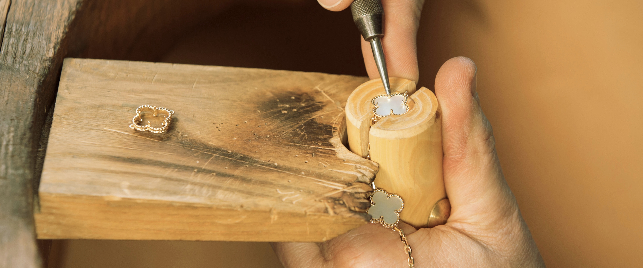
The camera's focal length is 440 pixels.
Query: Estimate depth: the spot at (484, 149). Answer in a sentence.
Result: The spot at (484, 149) sits 198 mm from the camera.
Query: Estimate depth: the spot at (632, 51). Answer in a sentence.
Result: The spot at (632, 51) sits 195 mm from the camera.
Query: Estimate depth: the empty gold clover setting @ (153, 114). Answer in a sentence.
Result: The empty gold clover setting @ (153, 114) sits 174 mm from the camera.
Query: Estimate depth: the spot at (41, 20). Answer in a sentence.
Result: The spot at (41, 20) sits 183 mm from the camera.
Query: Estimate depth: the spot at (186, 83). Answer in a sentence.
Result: The spot at (186, 83) sits 190 mm from the camera.
